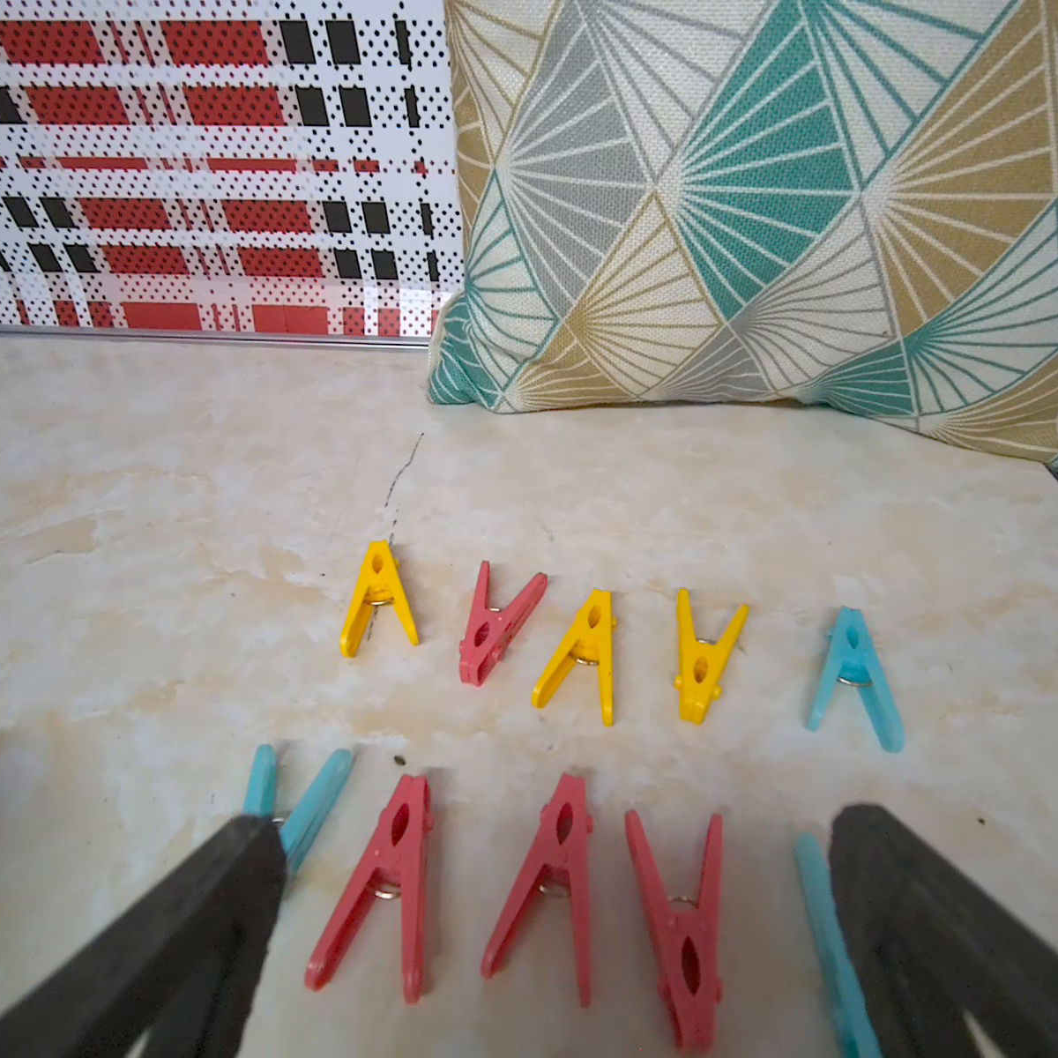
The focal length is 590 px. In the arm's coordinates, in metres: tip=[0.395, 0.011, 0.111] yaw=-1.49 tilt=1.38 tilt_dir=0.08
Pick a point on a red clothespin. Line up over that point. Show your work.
Red clothespin: pixel (558, 861)
Where the gripper would land: (548, 1049)
Gap right in the image ≈ 0.003 m
Gap up in the image ≈ 0.038 m
Image right, in the arm's axes = (cos(yaw), sin(yaw)) = (cos(-1.49), sin(-1.49)) = (0.081, -0.997)
Image up, in the arm's axes = (-sin(yaw), cos(yaw)) = (0.997, 0.081)
Move = gap right × image right + gap up × image up = 0.003 × (0.081, -0.997) + 0.038 × (0.997, 0.081) = (0.038, 0.000) m
Goal = tip + move = (0.395, 0.011) + (0.038, 0.000) = (0.433, 0.011) m
Distance to move = √(0.038² + 0.000²) = 0.038 m
Lined up already (within 0.02 m)? 0.038 ≥ 0.02, so no
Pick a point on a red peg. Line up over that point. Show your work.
Red peg: pixel (681, 931)
Where the gripper would land: (548, 1049)
Gap right in the image ≈ 0.037 m
Gap up in the image ≈ 0.021 m
Image right, in the arm's axes = (cos(yaw), sin(yaw)) = (cos(-1.49), sin(-1.49)) = (0.081, -0.997)
Image up, in the arm's axes = (-sin(yaw), cos(yaw)) = (0.997, 0.081)
Move = gap right × image right + gap up × image up = 0.037 × (0.081, -0.997) + 0.021 × (0.997, 0.081) = (0.024, -0.035) m
Goal = tip + move = (0.395, 0.011) + (0.024, -0.035) = (0.419, -0.024) m
Distance to move = √(0.024² + (-0.035)²) = 0.042 m
Lined up already (within 0.02 m)? 0.042 ≥ 0.02, so no
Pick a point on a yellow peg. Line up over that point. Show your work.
Yellow peg: pixel (705, 659)
Where the gripper would land: (548, 1049)
Gap right in the image ≈ 0.060 m
Gap up in the image ≈ 0.108 m
Image right, in the arm's axes = (cos(yaw), sin(yaw)) = (cos(-1.49), sin(-1.49)) = (0.081, -0.997)
Image up, in the arm's axes = (-sin(yaw), cos(yaw)) = (0.997, 0.081)
Move = gap right × image right + gap up × image up = 0.060 × (0.081, -0.997) + 0.108 × (0.997, 0.081) = (0.113, -0.051) m
Goal = tip + move = (0.395, 0.011) + (0.113, -0.051) = (0.508, -0.040) m
Distance to move = √(0.113² + (-0.051)²) = 0.124 m
Lined up already (within 0.02 m)? 0.124 ≥ 0.02, so no
